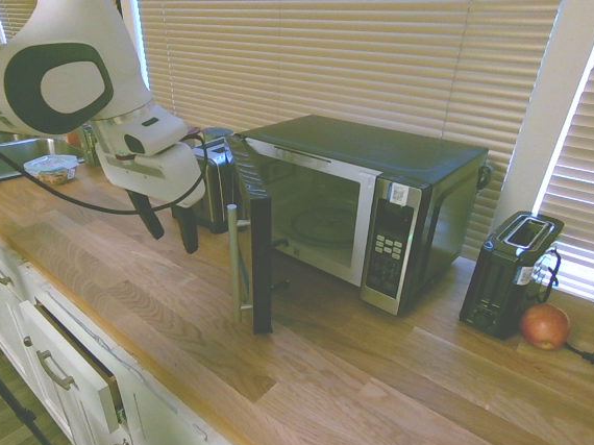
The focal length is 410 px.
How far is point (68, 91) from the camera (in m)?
0.416
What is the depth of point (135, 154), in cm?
51.9
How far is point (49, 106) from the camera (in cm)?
40.7
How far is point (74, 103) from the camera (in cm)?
42.3
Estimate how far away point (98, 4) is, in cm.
44.1
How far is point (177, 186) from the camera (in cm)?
51.3
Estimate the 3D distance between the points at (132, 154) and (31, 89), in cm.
15.4
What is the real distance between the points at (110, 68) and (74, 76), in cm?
5.2
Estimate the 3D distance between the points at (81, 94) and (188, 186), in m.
0.154
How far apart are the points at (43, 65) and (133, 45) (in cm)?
12.7
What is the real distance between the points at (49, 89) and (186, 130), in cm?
15.7
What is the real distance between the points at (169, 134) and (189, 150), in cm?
3.2
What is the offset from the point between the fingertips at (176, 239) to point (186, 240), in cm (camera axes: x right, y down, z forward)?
2.4, 0.3, -4.5
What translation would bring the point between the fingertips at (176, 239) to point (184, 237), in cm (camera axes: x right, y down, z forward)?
2.3, -0.2, -4.9
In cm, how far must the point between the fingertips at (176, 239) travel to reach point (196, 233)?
5.5
